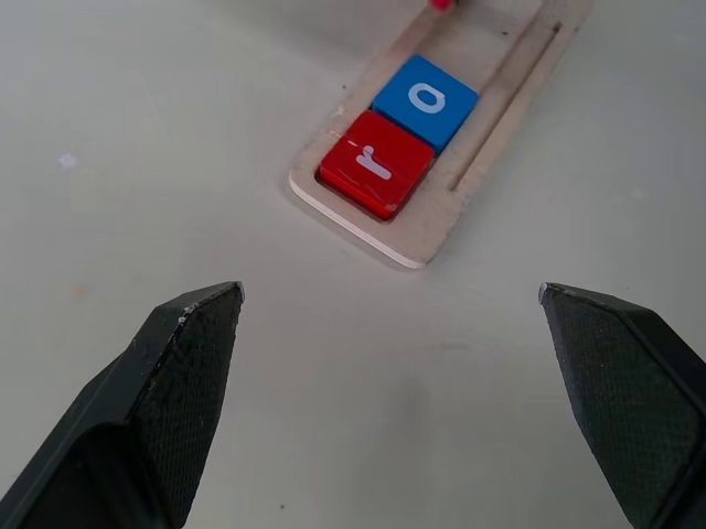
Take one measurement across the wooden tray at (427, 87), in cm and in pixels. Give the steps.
Physical size ≈ 6.0 cm
Edges: (379, 56), (508, 140)
Size in the image = √((508 − 379)² + (140 − 56)²) = 154 px
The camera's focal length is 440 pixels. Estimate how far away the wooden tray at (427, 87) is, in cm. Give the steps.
Depth = focal length × physical size / size in the image = 440 × 6.0 / 154 = 17.1 cm
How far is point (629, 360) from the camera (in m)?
0.071
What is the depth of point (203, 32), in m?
0.171
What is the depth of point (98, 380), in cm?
6.3
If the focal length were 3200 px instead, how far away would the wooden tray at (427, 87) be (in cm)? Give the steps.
Depth = focal length × physical size / size in the image = 3200 × 6.0 / 154 = 124.7 cm
